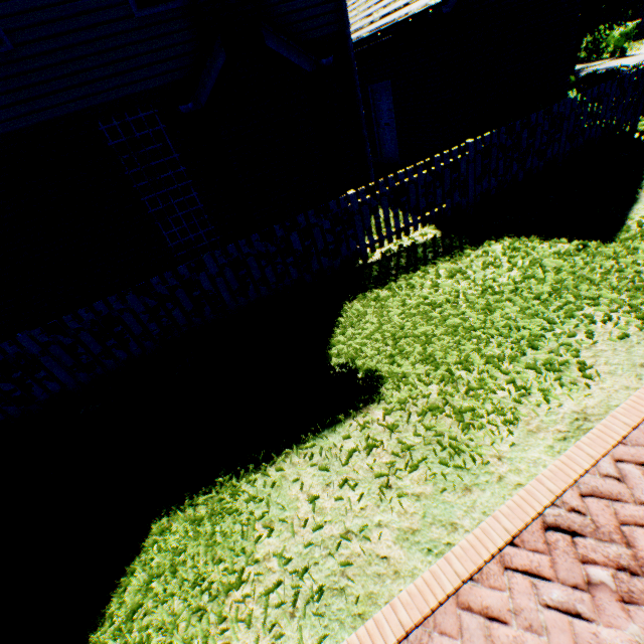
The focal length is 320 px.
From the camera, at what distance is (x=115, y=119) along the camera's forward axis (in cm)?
605

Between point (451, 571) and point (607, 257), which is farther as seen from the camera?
point (607, 257)

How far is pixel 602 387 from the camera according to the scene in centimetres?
321

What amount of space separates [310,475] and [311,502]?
0.26 metres

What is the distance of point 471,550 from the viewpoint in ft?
7.75

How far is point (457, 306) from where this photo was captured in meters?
4.56

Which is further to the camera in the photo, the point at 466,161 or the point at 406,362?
the point at 466,161

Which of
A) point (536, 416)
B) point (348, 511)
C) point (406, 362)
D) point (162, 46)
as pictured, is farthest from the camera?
point (162, 46)

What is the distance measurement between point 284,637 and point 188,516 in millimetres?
1328

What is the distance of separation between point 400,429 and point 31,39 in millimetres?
8116

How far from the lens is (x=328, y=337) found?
4.59 meters

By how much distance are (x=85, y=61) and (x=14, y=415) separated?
5.94 meters

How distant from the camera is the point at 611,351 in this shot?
351 cm

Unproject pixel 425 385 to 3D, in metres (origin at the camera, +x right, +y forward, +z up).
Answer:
(1.16, 3.64, -0.72)

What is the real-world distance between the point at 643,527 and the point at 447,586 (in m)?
1.46

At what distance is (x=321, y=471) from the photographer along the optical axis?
3.19 m

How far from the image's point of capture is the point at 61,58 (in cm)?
543

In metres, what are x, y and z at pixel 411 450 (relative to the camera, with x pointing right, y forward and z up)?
(0.88, 3.18, -1.27)

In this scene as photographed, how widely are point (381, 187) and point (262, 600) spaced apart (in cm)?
577

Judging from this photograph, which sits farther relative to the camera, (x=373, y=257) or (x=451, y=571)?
(x=373, y=257)

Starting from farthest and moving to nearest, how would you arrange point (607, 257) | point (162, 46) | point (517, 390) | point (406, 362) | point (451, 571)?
point (162, 46)
point (607, 257)
point (406, 362)
point (517, 390)
point (451, 571)

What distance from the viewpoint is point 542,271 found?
15.8 ft

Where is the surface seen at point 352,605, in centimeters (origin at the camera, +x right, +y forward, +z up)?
(23, 237, -208)
